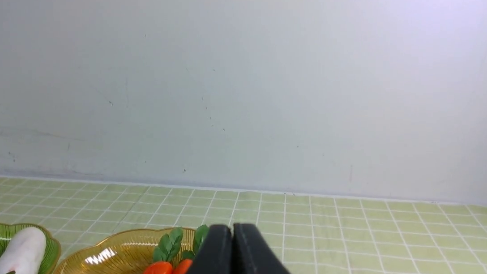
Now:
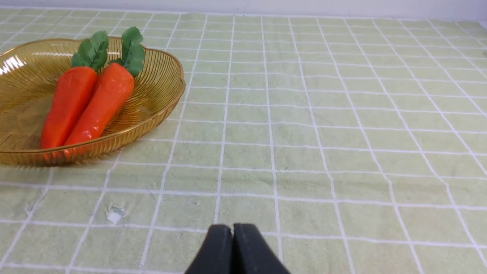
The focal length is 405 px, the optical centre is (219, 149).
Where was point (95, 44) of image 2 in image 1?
[172, 239]
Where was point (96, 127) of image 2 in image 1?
out of view
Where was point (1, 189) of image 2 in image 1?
out of view
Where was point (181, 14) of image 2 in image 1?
[240, 193]
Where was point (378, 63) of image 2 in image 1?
[419, 255]
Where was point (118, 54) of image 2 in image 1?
[190, 246]
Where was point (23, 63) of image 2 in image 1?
[114, 253]
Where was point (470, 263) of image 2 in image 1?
out of view
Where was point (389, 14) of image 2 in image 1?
[428, 198]
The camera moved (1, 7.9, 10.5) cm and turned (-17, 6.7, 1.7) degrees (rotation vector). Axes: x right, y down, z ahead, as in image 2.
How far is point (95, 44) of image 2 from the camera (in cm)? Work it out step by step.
Same point in image 1: (172, 239)
Lens distortion: small
Corrected for the turn = (172, 239) rotated by (17, -6.7, -1.7) degrees = (125, 120)
Shift in y = 120 - 44 = 76 px
Pixels from centre = 120 - 149 = -29 px
Depth = (focal length * move down - pixels from centre * move ahead) / shift = (405 * 7.9 - (-29) * 10.5) / 76 = (3199.5 - (-304.5)) / 76 = 3504 / 76 = 46.1 cm
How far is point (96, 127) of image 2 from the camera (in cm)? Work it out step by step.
Same point in image 1: out of view, so can't triangulate
Depth ~ 37.7 cm
